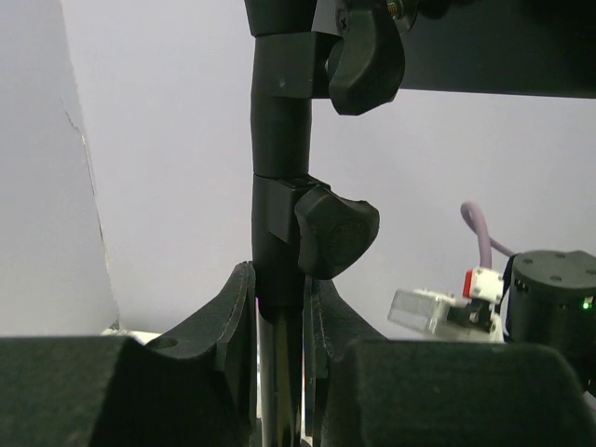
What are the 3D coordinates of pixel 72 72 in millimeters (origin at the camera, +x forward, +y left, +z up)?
(600, 381, 259)

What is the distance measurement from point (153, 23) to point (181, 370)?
2.144 ft

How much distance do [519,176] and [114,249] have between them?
0.737 metres

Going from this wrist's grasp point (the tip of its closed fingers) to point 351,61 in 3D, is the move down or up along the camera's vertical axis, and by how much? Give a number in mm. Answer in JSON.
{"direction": "up", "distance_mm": 59}

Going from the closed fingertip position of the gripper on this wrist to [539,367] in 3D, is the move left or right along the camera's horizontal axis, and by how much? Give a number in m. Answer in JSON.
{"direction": "right", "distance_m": 0.028}

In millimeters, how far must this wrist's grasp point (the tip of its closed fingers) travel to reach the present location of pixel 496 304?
165

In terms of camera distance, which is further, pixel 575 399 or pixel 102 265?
pixel 102 265

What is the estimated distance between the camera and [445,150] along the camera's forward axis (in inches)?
22.13

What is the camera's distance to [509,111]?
52.7 cm

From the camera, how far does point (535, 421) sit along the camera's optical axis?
1.23 inches

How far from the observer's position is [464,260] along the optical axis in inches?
24.52

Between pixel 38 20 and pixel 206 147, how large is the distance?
0.293m

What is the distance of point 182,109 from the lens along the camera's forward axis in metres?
0.601

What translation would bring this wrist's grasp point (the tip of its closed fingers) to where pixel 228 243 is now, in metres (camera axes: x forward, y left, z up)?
(0.529, 0.128, -0.010)

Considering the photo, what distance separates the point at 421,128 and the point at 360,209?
0.509m

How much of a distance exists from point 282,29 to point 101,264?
74.6cm

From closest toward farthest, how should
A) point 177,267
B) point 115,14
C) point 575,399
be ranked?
point 575,399 < point 115,14 < point 177,267

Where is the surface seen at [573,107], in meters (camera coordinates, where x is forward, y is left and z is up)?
(0.512, -0.386, 0.171)

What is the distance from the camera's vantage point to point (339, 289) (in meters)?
0.677

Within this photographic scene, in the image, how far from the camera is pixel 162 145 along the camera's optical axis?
2.060 feet

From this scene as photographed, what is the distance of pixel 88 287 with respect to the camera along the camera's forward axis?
68.5cm

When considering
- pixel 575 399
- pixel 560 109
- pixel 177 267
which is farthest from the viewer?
pixel 177 267

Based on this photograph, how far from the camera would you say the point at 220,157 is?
62.2cm

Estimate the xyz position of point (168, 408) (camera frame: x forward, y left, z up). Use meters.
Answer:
(0.036, 0.013, -0.018)

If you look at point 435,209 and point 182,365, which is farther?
point 435,209

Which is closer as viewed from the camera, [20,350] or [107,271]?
[20,350]

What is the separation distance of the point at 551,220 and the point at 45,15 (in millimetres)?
842
